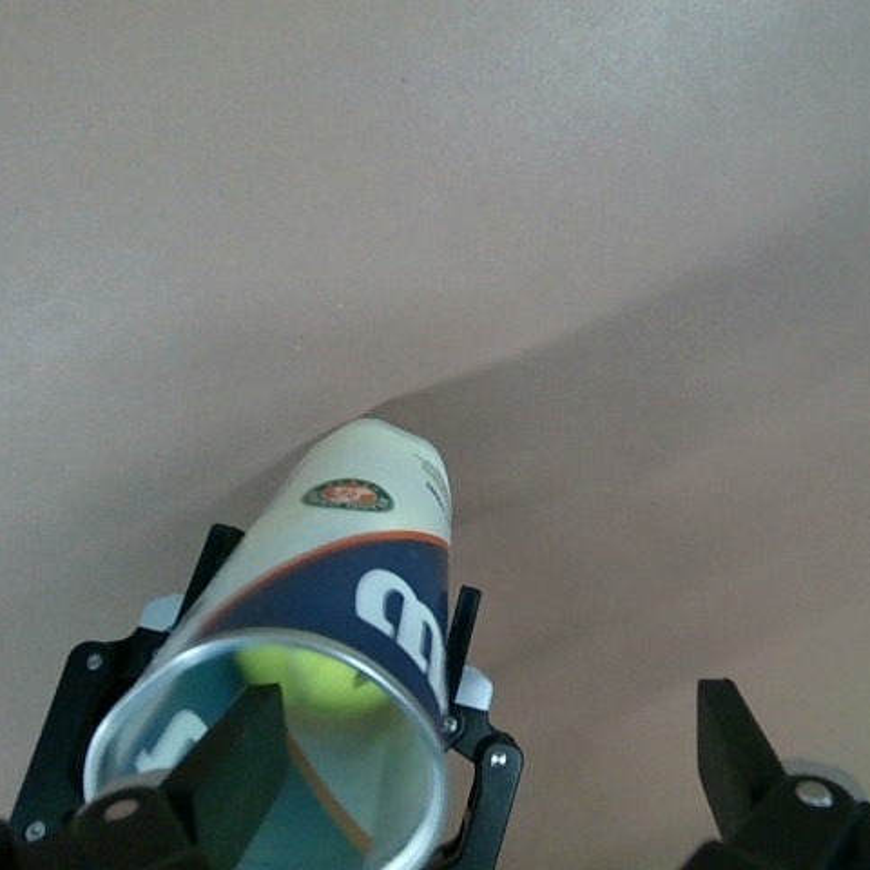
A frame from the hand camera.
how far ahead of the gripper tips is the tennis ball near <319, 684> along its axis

1.7 cm

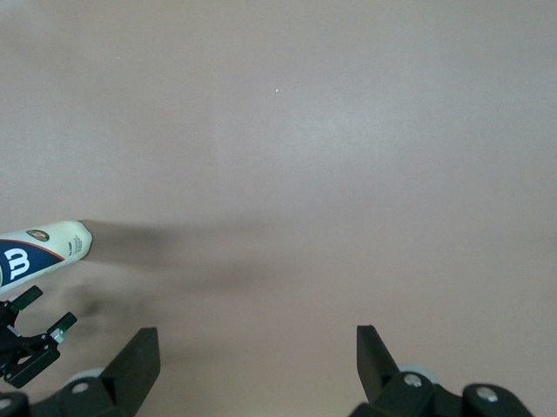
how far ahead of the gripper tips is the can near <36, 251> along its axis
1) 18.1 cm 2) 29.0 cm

2

